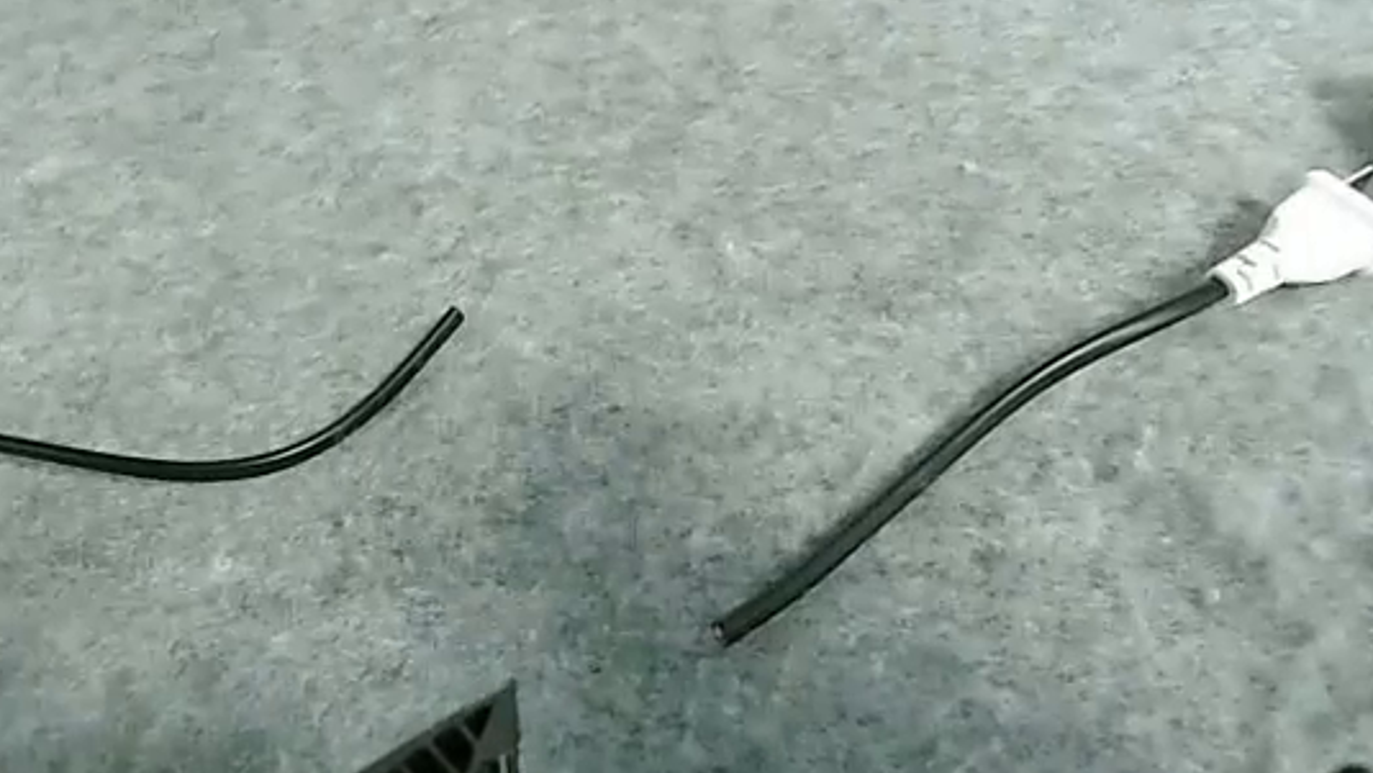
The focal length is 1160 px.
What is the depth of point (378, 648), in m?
0.221
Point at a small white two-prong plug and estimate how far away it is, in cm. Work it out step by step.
Position in the image: (1325, 232)
Edge pixels: (1278, 208), (1345, 275)
Span in the image = sqrt((1345 - 1278)^2 + (275 - 208)^2) = 95 px
Actual span: about 1.9 cm
Depth = focal length * actual span / span in the image = 1160 * 1.9 / 95 = 23.2 cm
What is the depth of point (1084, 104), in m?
0.282
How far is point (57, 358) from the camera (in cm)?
26.6
